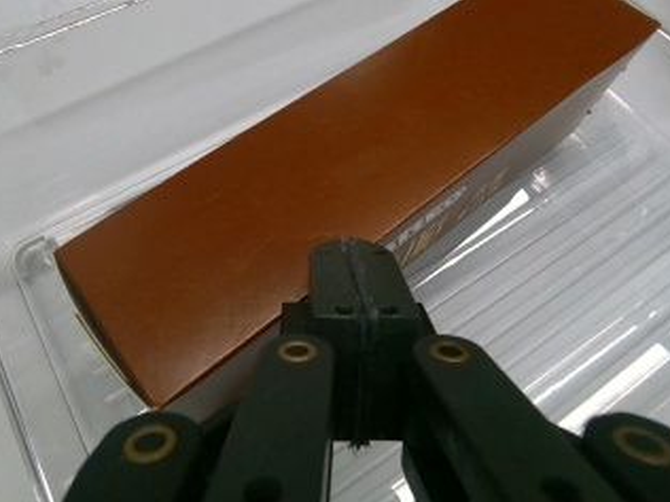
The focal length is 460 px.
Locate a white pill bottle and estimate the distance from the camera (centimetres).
not visible
ok so the box @ (359,157) and the surface at (643,128), which one is further away from the camera in this shot
the surface at (643,128)
how much further back is the surface at (198,174) compared to the surface at (276,375)
No need to be exact.
5 cm
please estimate depth for the surface at (172,208)
No need to be exact.
11 cm
